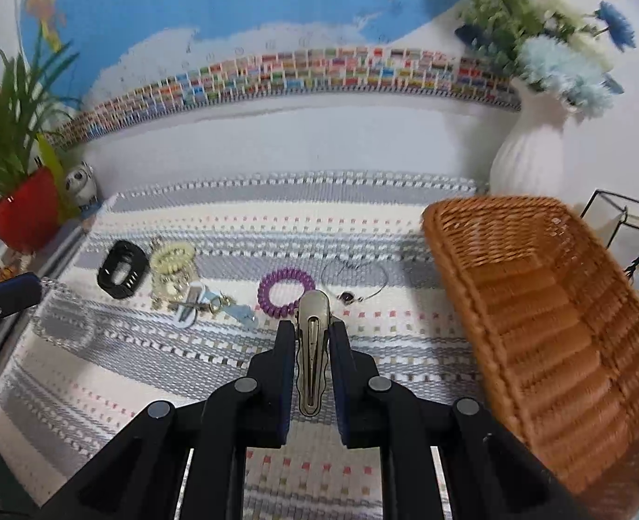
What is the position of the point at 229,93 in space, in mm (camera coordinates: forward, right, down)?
(320, -118, -220)

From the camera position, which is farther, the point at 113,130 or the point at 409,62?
the point at 113,130

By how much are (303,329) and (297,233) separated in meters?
0.201

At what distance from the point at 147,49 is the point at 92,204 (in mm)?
332

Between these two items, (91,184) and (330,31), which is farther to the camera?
(91,184)

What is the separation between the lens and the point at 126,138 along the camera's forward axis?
1.234 ft

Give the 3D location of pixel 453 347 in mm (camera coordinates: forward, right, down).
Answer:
(200, 105, 68)

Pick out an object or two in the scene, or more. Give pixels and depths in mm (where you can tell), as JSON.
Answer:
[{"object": "purple coil hair tie", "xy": [286, 292]}, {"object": "dark pendant", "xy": [353, 280], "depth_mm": 261}, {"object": "wicker basket", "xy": [546, 319], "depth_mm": 179}, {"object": "mat", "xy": [220, 366], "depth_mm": 206}, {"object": "metal hair clip", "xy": [312, 352], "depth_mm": 118}, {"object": "green plant", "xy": [24, 217]}]

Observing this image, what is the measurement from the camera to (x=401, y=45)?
0.255 m

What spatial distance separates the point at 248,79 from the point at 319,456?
15.68 inches

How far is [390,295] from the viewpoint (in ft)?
0.803

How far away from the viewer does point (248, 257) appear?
11.64 inches

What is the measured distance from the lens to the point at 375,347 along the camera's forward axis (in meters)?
0.209

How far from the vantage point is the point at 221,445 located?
0.183ft

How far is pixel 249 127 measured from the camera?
354mm

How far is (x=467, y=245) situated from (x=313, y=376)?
19.4 cm

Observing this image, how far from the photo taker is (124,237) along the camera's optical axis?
34.7 cm

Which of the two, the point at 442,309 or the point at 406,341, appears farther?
the point at 442,309
